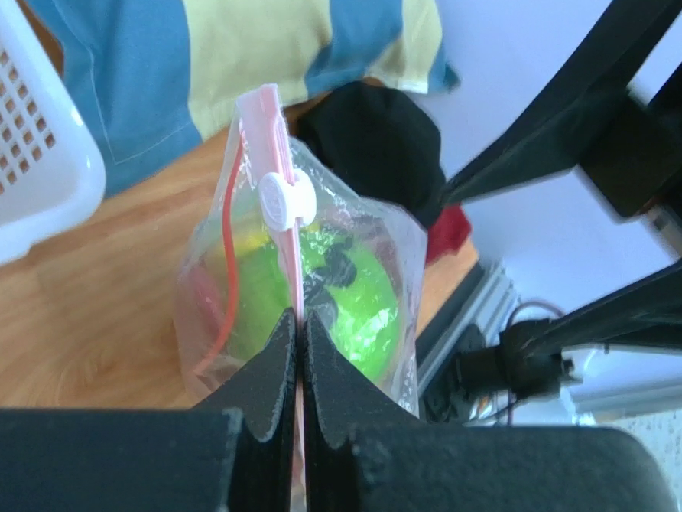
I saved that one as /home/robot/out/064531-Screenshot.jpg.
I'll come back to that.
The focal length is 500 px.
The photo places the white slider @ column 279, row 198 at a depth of 5.1 inches.
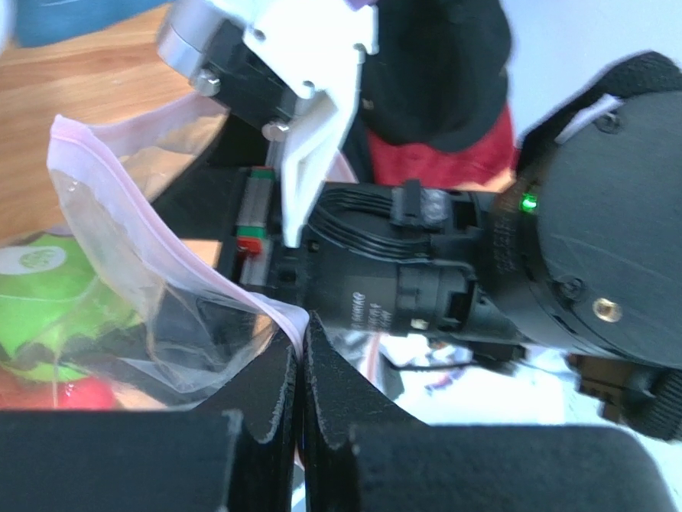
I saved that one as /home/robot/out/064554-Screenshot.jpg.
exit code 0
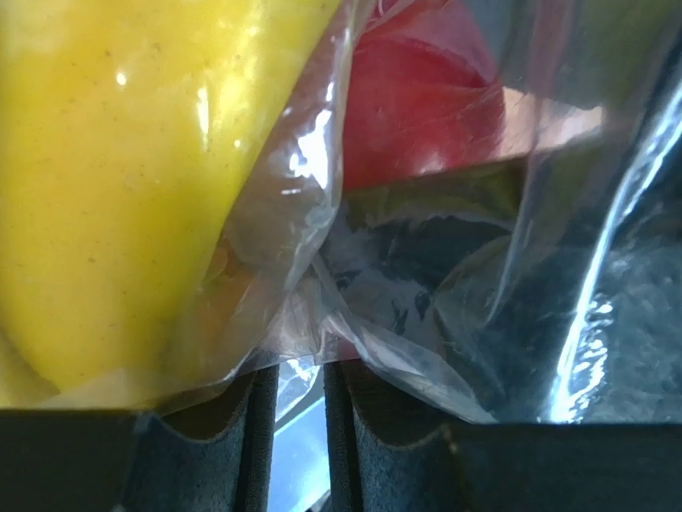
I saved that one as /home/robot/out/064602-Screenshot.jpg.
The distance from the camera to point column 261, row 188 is 4.5 inches.
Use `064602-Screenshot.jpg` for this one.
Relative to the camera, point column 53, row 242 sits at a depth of 3.7 inches.
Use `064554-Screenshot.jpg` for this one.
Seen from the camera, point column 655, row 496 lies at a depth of 1.3 inches.
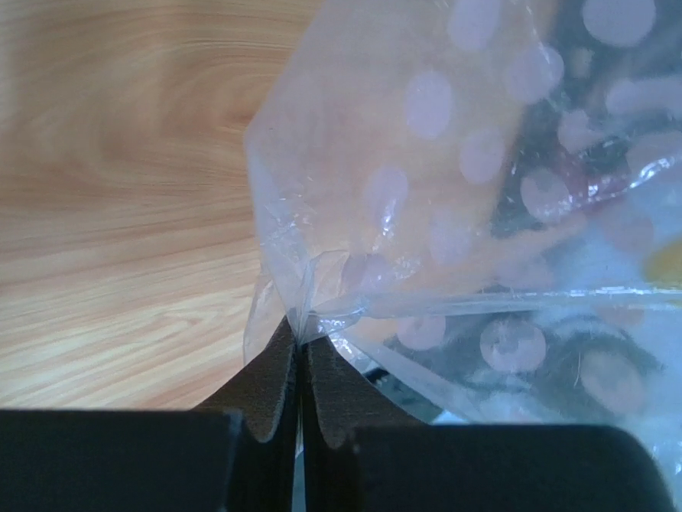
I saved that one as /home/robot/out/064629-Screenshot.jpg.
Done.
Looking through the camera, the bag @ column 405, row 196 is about 10.7 inches away.
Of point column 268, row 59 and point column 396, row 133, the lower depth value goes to point column 268, row 59.
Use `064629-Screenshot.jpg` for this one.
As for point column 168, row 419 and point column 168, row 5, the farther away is point column 168, row 5.
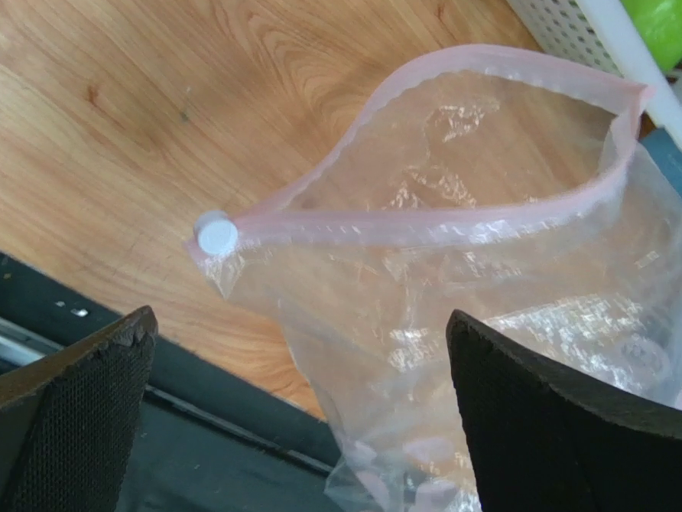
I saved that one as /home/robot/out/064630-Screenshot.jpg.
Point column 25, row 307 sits 9.7 inches from the camera.
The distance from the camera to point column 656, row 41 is 11.4 inches.
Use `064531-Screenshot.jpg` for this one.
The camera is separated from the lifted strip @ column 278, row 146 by 5.0 inches.
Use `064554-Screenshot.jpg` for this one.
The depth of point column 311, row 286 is 6.7 inches.
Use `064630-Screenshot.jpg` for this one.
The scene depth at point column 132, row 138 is 9.6 inches.
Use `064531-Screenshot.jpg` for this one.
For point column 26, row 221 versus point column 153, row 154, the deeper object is point column 153, row 154.
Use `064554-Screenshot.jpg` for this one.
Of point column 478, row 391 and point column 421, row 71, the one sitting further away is point column 478, row 391.
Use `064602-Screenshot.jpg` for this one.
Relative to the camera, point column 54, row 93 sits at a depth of 3.4 inches.
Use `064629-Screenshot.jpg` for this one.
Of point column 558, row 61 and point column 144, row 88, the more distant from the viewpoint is point column 558, row 61.
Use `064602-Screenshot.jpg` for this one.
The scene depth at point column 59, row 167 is 3.6 inches.
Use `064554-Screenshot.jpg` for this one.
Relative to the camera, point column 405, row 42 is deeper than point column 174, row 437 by 16.7 inches.
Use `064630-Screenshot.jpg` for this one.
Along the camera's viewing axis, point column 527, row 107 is 14.4 inches out.
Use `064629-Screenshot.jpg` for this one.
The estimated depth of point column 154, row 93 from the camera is 6.5 inches.
